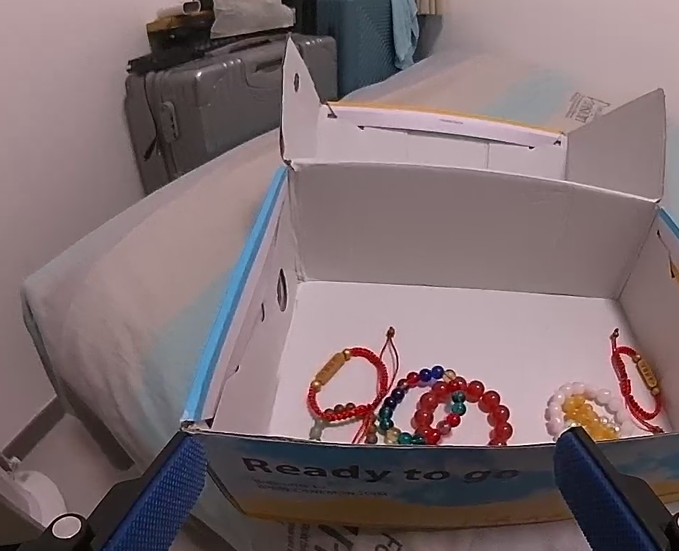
What's the depth to the point at (141,532) in mm?
Answer: 71
the camera and the point at (412,366) more than 200 mm apart?
Answer: yes
From the point at (304,33), how far is the point at (604,406) in mm?
Answer: 1049
depth check: the point at (94,400) beyond the point at (604,406)?
Answer: yes
